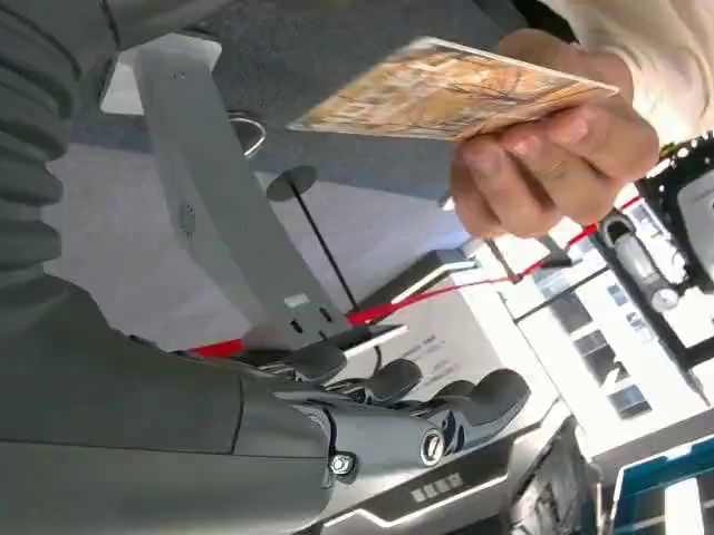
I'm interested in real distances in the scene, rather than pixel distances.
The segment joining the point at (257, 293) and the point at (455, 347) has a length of 437 cm.
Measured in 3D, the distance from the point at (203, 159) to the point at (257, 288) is 39 cm.
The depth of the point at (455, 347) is 524 cm.
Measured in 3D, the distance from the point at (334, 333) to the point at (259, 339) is 19 cm.
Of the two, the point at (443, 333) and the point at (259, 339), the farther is the point at (443, 333).
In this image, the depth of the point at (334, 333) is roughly 117 cm.
